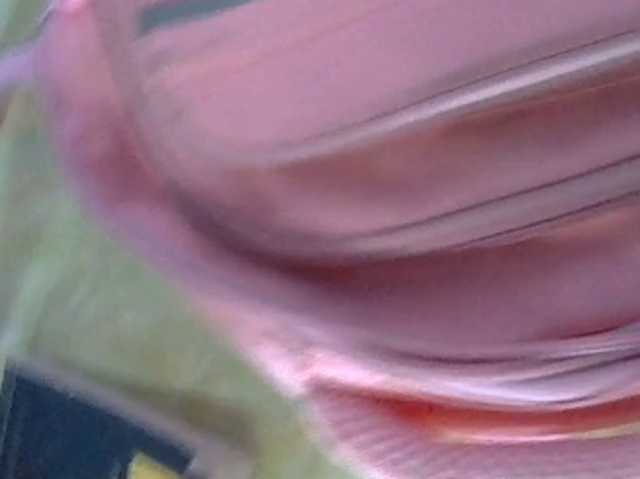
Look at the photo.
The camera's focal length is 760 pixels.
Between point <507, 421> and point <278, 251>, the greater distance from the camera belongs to point <278, 251>.
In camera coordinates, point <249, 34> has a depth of 0.20 meters.
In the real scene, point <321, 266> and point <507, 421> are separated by 0.07 meters, point to point.
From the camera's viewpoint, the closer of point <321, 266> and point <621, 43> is point <621, 43>.
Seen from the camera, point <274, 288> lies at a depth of 0.20 meters.
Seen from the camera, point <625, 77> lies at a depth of 0.16 meters.
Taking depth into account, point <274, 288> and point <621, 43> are 0.10 meters apart.
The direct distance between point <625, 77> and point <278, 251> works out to 0.10 meters.
